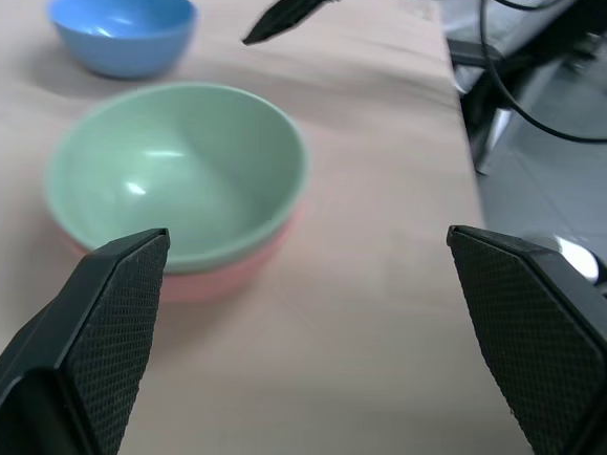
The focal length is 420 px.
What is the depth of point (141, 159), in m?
0.273
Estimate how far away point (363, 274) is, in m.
0.259
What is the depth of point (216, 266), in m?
0.200
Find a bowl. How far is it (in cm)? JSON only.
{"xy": [200, 160], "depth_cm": 28.6}
